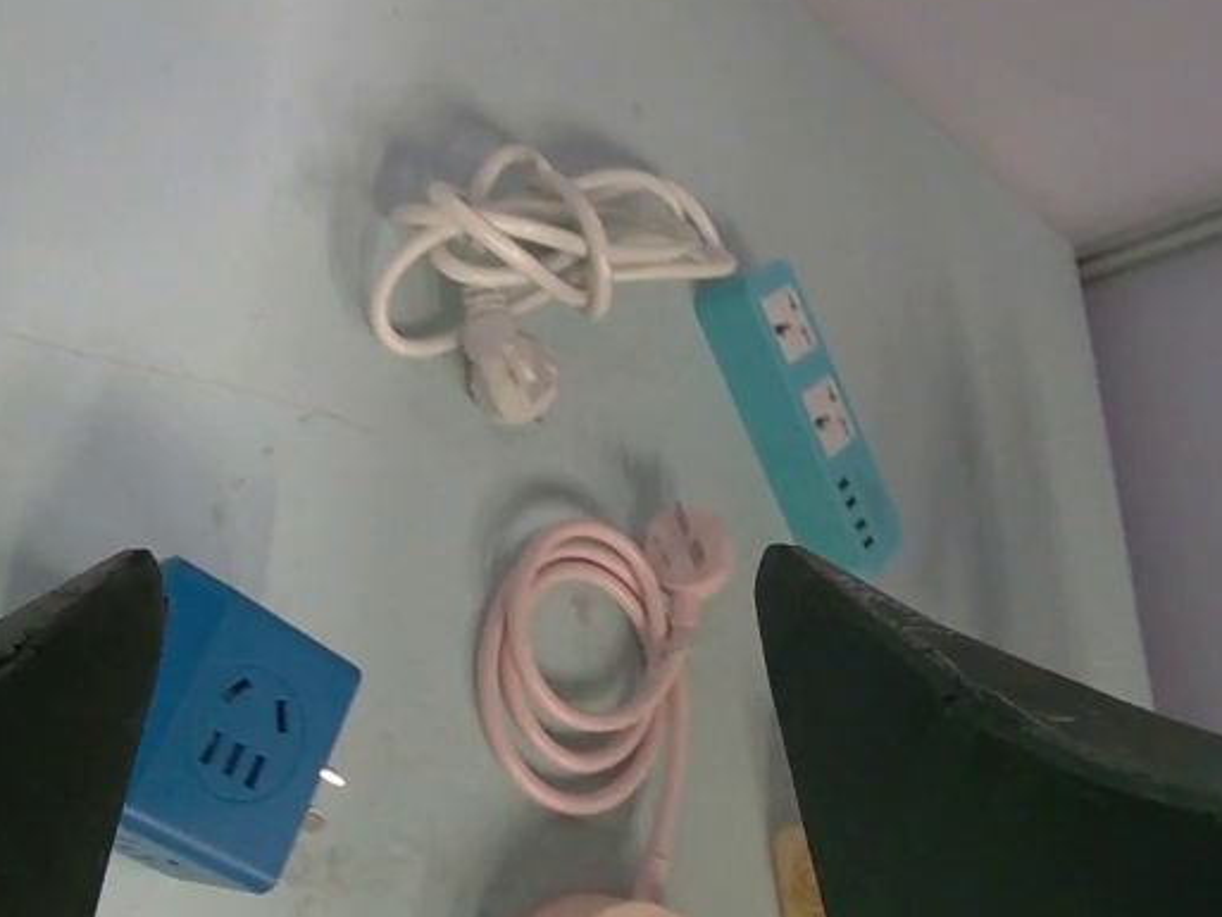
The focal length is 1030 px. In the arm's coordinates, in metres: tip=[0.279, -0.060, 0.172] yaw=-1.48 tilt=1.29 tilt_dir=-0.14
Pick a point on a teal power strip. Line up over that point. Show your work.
Teal power strip: at (770, 346)
Where the gripper would land: (69, 667)
Error right in the picture ~ 0.301 m
Error up in the picture ~ 0.166 m
Picture right, in the arm's axes = (cos(yaw), sin(yaw)) = (cos(-1.48), sin(-1.48)) = (0.091, -0.996)
Picture up, in the arm's axes = (-sin(yaw), cos(yaw)) = (0.996, 0.091)
Move = error right * picture right + error up * picture up = 0.301 * (0.091, -0.996) + 0.166 * (0.996, 0.091) = (0.193, -0.285) m
Goal = tip + move = (0.279, -0.060) + (0.193, -0.285) = (0.472, -0.345) m
Distance to move = sqrt(0.193**2 + (-0.285)**2) = 0.344 m
Lined up before the move (within 0.02 m)? 0.344 >= 0.02, so no
